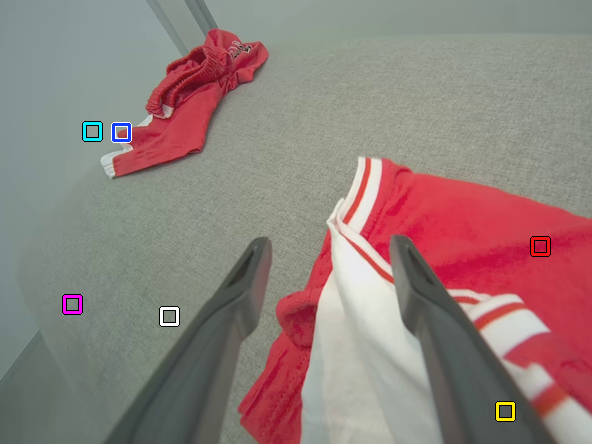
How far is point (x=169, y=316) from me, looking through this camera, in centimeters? The camera sees point (x=169, y=316) at a depth of 22.0 centimeters.
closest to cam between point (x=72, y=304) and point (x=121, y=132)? Of point (x=72, y=304) and point (x=121, y=132), the shallower in depth is point (x=72, y=304).
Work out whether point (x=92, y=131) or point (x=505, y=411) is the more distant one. Comparing point (x=505, y=411) and point (x=92, y=131), the more distant object is point (x=92, y=131).
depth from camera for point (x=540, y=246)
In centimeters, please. The camera is separated from point (x=540, y=246) by 12.6 centimeters.
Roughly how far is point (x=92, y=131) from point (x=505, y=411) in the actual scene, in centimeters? Measured in 3D, the distance from point (x=92, y=131) to point (x=505, y=411) is 87.1 centimeters.
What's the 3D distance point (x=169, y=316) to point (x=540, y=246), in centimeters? Measured point to point, point (x=169, y=316) and point (x=540, y=246) are 22.6 centimeters apart.
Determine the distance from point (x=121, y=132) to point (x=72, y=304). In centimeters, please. Point (x=121, y=132) and point (x=72, y=304) are 20.1 centimeters apart.
